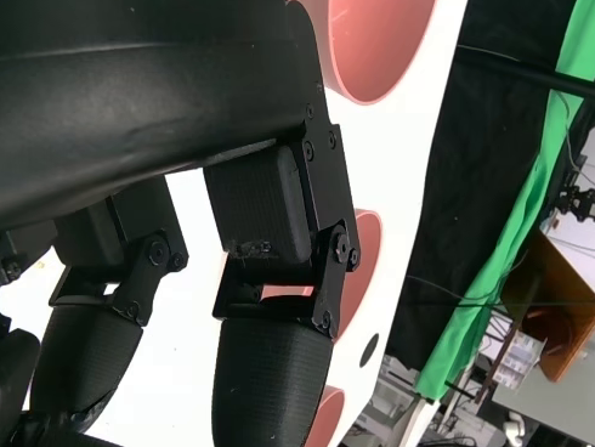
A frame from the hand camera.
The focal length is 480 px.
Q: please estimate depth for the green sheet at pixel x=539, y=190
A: Roughly 33.6 inches from the viewpoint.
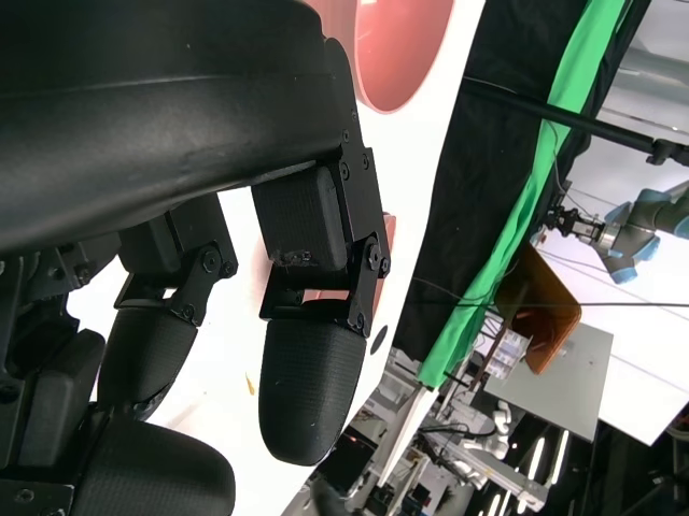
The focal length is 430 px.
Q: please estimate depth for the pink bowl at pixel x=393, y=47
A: Roughly 11.1 inches from the viewpoint.
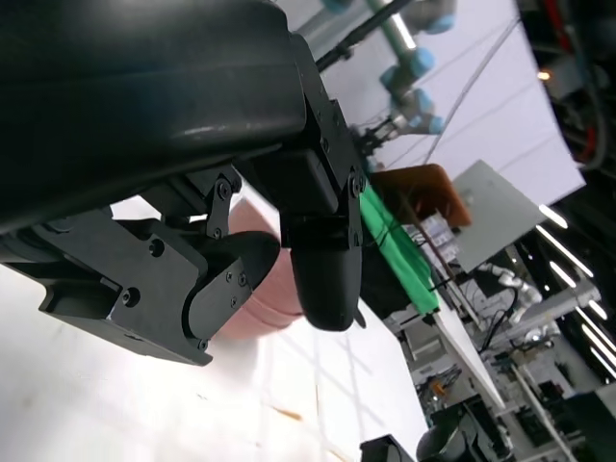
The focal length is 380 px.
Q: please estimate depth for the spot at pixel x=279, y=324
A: Roughly 12.9 inches from the viewpoint.
